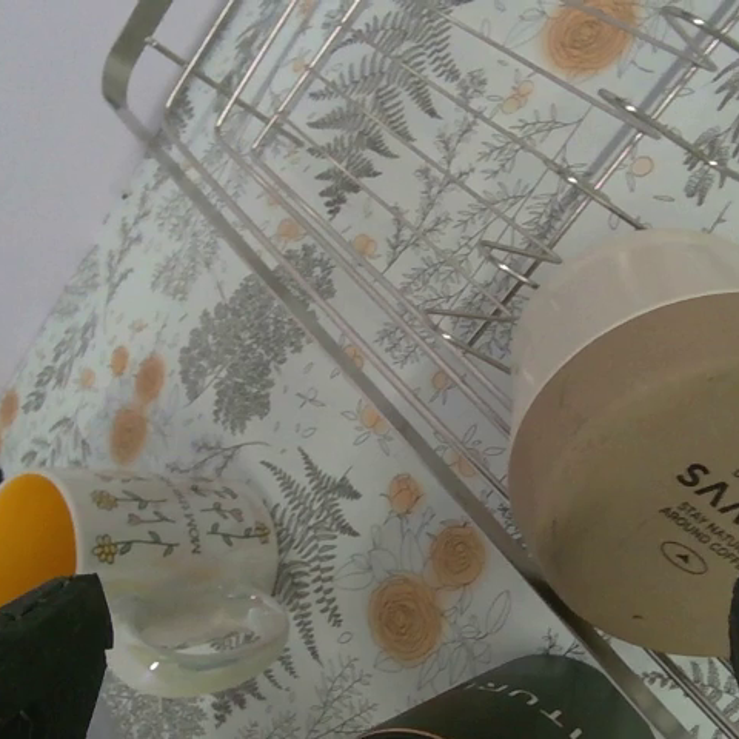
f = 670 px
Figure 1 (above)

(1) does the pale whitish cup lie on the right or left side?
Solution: Right
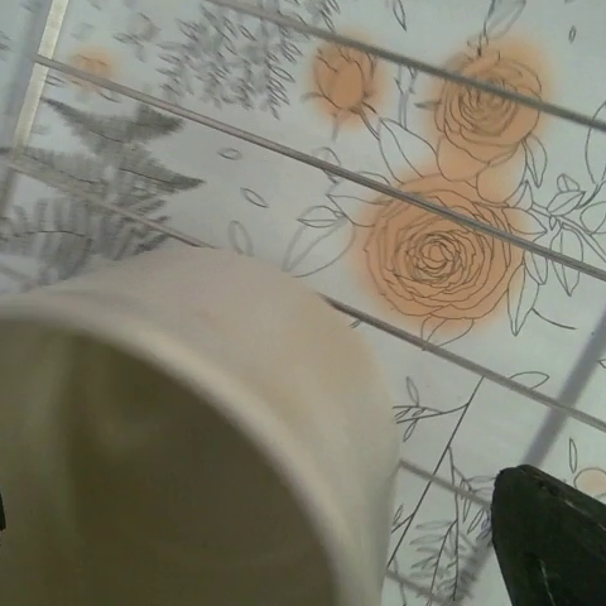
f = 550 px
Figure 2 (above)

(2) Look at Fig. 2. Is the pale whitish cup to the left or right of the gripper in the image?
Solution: Left
